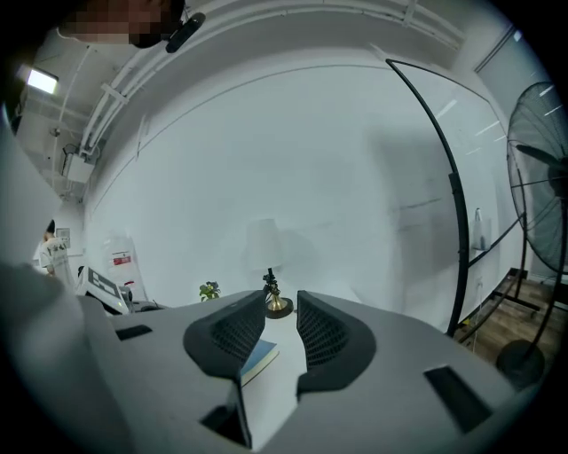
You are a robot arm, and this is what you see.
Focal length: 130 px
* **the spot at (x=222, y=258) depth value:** 67.1 cm
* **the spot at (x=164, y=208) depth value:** 76.6 cm
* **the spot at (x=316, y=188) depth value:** 60.9 cm
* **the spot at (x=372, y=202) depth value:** 56.4 cm
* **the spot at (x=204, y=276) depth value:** 68.6 cm
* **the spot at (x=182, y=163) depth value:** 75.8 cm
